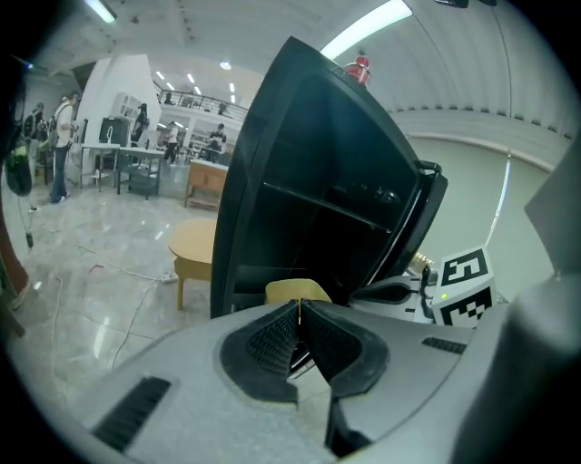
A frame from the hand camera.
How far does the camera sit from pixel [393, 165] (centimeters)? The depth is 25.6 cm.
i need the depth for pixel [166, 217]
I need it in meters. About 1.409 m.
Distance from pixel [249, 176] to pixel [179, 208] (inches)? I'd say 91.4 in.
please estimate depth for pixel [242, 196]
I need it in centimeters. About 13.8 cm from the camera.
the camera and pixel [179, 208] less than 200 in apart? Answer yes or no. Yes.
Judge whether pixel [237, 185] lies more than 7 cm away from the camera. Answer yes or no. Yes.
